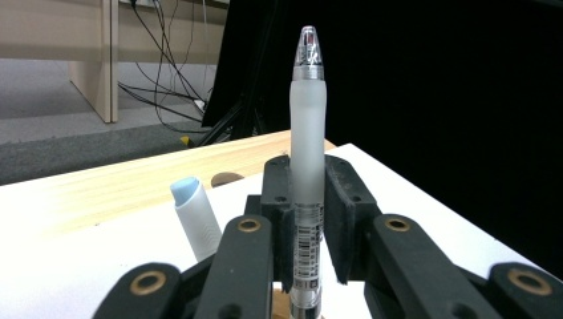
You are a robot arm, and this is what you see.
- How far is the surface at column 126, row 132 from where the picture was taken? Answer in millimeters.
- 1476 mm.
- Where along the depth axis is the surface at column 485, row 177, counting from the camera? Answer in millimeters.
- 690 mm.
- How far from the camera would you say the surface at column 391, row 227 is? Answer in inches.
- 3 in.
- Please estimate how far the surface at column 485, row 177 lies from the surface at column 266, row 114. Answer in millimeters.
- 891 mm.
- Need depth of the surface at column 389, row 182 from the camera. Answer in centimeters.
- 44 cm.
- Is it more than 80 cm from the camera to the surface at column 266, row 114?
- Yes.
